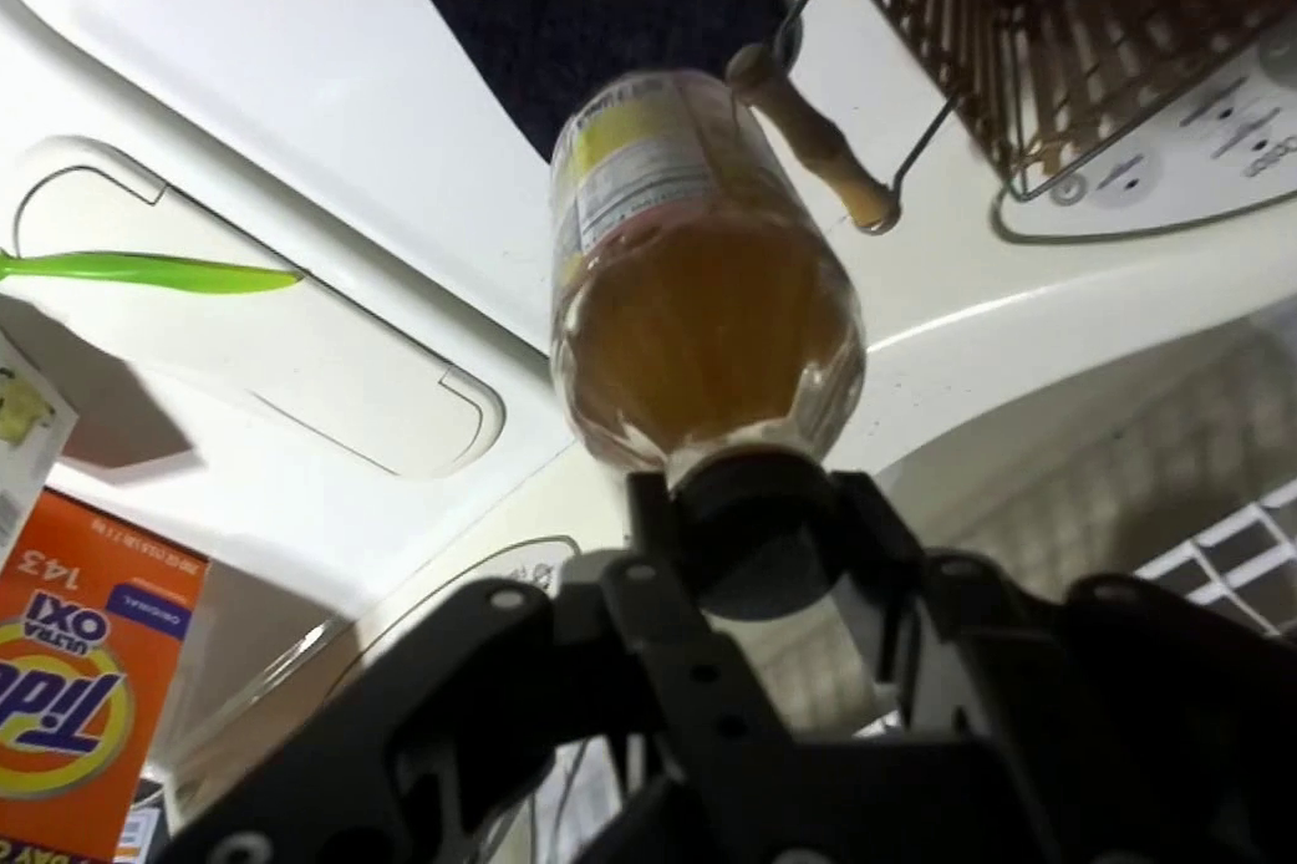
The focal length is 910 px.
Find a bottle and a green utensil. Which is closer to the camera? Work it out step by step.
Bottle: pixel (705, 323), depth ≈ 18.2 cm
Green utensil: pixel (147, 272), depth ≈ 55.3 cm
Depths: 18.2 < 55.3
Answer: bottle
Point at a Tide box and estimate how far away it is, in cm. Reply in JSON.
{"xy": [24, 689], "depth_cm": 58.4}
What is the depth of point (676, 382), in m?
0.182
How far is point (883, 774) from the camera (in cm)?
9.1
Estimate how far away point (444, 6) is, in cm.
46.5
